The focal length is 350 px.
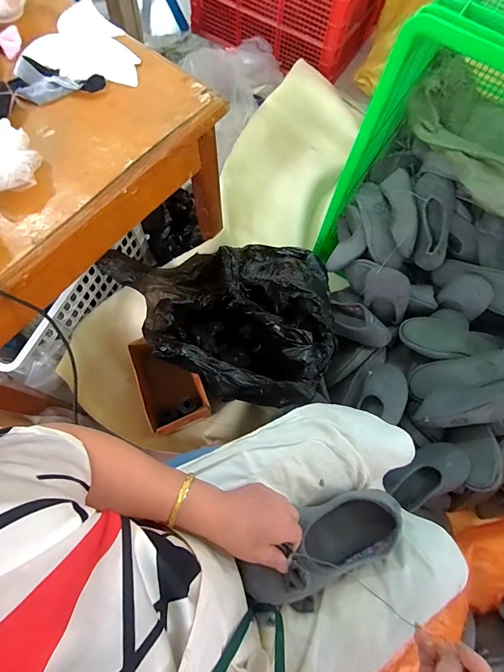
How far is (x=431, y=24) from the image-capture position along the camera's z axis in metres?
0.520

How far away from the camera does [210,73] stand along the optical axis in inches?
46.98

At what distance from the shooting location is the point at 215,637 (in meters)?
0.277

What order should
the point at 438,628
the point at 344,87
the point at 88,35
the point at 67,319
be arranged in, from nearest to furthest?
the point at 88,35, the point at 438,628, the point at 67,319, the point at 344,87

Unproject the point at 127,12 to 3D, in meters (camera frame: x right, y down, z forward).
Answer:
(-0.385, -0.997, 1.079)

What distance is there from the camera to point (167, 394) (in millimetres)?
875

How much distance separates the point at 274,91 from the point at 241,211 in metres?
0.535

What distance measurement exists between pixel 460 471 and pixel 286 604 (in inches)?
19.10

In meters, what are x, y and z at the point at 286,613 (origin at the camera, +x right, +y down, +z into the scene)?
(0.045, 0.366, 0.461)

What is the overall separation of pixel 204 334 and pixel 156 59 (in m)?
0.574

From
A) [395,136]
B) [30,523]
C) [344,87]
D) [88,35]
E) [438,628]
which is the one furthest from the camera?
[344,87]

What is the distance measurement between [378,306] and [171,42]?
1379mm

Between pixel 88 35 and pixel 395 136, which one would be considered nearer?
pixel 88 35

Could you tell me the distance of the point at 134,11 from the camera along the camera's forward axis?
107.4cm

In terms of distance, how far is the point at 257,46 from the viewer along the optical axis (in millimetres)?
1331

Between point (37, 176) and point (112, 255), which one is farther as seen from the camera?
point (112, 255)

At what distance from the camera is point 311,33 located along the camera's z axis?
4.082ft

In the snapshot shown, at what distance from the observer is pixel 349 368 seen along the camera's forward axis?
838 millimetres

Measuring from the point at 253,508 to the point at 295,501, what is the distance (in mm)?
119

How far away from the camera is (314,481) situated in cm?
50.0

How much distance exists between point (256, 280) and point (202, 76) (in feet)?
2.749

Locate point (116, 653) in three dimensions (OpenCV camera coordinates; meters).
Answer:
(-0.072, 0.170, 0.187)

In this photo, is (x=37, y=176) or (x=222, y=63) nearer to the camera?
(x=37, y=176)
